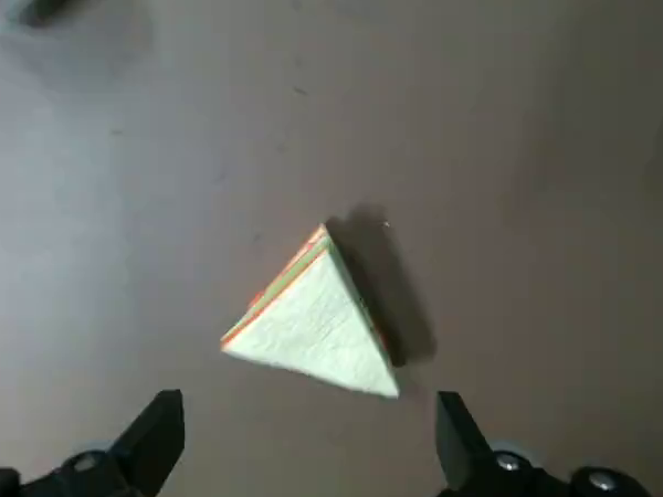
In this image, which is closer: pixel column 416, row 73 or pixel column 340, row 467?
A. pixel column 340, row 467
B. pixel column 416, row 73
B.
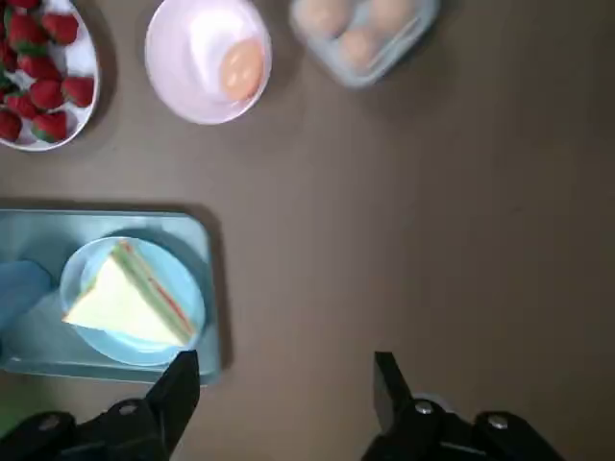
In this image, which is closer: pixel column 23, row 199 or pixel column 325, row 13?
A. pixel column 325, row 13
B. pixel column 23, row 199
A.
